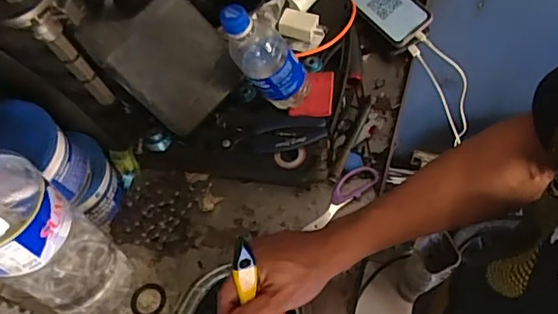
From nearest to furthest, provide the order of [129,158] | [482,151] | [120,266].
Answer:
[482,151]
[120,266]
[129,158]

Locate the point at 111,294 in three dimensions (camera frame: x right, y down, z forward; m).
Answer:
(-0.194, 0.161, 0.627)

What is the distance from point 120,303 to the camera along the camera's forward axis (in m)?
0.641

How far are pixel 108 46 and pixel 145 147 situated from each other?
13.8 centimetres

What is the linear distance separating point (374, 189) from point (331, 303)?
0.155 m

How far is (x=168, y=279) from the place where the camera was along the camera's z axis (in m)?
0.652

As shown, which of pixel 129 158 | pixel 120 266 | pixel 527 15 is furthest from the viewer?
pixel 527 15

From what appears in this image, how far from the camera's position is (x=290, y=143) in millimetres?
652

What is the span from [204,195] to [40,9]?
29.3 cm

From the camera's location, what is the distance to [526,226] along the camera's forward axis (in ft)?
1.376

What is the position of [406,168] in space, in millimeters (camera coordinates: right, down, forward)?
(332, 31, 1293)

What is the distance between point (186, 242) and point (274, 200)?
0.402ft

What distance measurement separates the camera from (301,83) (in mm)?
642

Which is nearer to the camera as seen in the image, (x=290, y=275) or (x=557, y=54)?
(x=290, y=275)

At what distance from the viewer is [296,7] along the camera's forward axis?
29.01 inches

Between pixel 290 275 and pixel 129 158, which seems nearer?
pixel 290 275

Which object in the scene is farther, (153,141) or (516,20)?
(516,20)

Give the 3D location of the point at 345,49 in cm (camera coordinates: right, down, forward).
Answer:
(9.9, -15.9, 73.7)

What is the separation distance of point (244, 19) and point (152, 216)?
0.935 feet

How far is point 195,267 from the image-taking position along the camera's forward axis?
65.2 centimetres

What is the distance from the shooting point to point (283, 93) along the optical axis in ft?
2.093

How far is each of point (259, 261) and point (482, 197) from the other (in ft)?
0.737

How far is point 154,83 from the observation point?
0.633m
